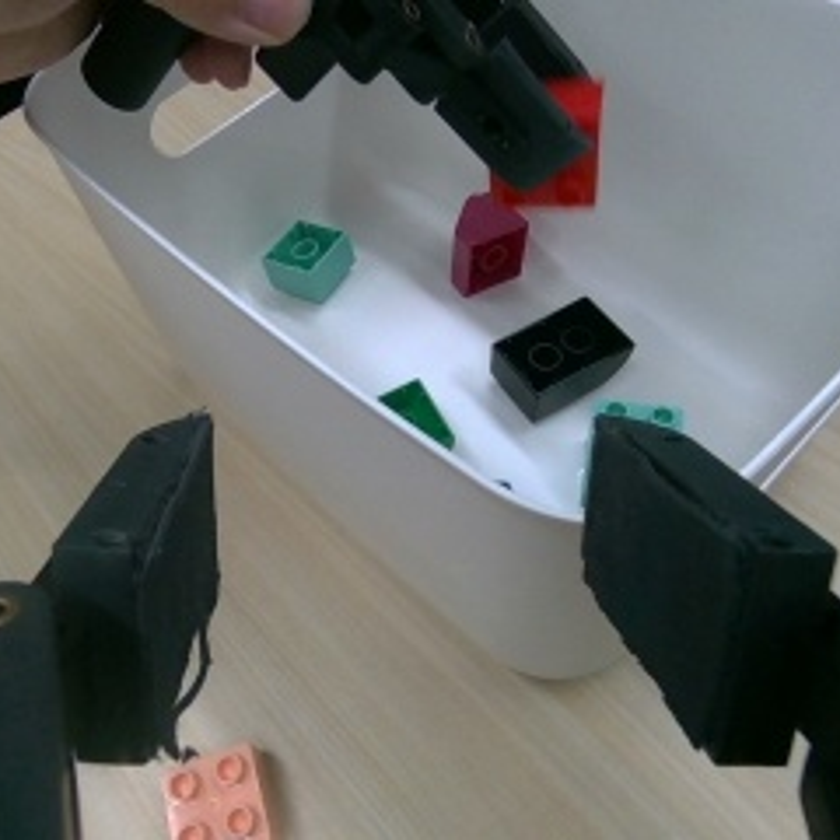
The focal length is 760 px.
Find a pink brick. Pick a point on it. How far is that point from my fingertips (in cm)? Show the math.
Where the fingertips would meet: pixel (395, 464), depth ≈ 11.2 cm
Pink brick: pixel (218, 792), depth ≈ 24.6 cm
Ahead = object depth − fingertip depth = 24.6 − 11.2 = 13.4 cm
Right of the fingertips ≈ -4.7 cm
Down from the fingertips ≈ 11.5 cm
Total distance = √(ahead² + right² + down²) = √(13.4² + (-4.7)² + 11.5²) = 18.3 cm
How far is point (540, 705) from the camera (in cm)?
26.3
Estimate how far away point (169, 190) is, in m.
0.327
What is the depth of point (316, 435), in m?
0.222
